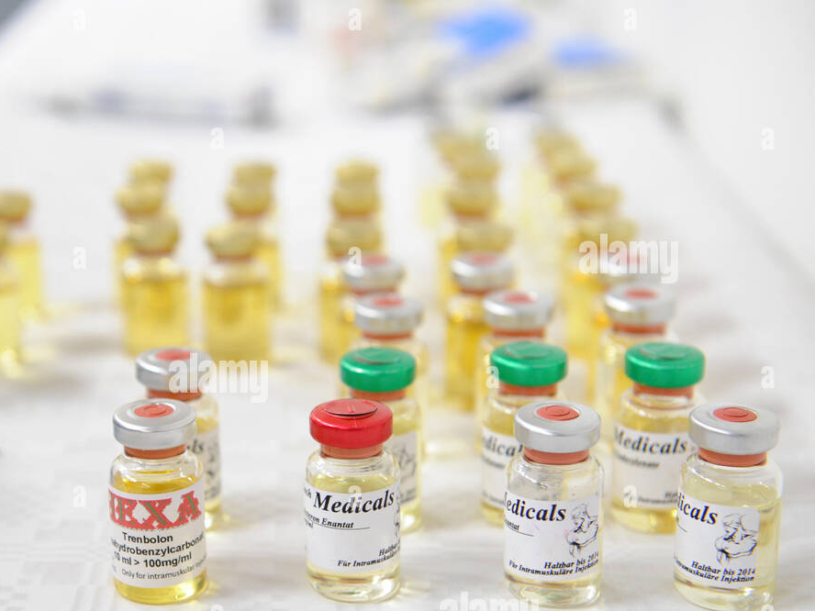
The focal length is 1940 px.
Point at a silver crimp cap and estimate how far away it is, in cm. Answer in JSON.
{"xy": [155, 424], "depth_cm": 48.7}
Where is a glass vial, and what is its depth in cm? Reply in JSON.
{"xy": [730, 511], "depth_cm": 47.1}
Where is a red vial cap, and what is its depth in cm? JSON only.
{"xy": [351, 424], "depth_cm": 48.3}
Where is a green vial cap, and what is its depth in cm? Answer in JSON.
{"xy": [529, 364], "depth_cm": 52.7}
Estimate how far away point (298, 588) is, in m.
0.50
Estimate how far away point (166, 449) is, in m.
0.49
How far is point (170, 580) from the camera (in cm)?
49.2
